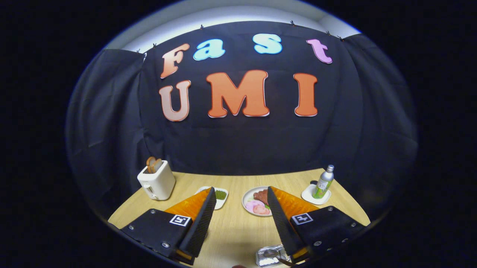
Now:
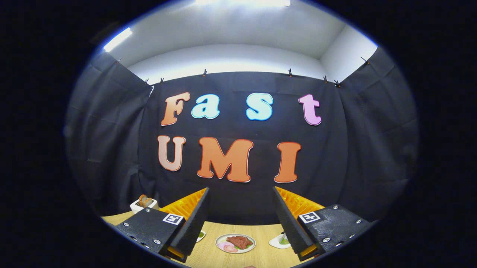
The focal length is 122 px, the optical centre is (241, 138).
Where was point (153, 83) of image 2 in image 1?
[145, 50]
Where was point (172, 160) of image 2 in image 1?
[178, 109]
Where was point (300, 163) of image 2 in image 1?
[319, 97]
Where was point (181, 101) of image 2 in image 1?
[180, 52]
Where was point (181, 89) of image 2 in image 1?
[178, 44]
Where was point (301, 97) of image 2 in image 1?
[309, 40]
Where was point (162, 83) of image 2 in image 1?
[155, 47]
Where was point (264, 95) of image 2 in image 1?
[270, 35]
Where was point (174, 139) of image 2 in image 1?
[178, 85]
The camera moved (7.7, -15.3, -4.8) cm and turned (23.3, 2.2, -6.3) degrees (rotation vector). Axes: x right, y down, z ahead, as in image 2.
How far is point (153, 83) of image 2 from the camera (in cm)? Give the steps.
In image 1: (145, 50)
Lens distortion: too large to triangulate
Estimated depth: about 95.2 cm
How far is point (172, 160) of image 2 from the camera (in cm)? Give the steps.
In image 1: (178, 109)
Lens distortion: too large to triangulate
Estimated depth: about 78.8 cm
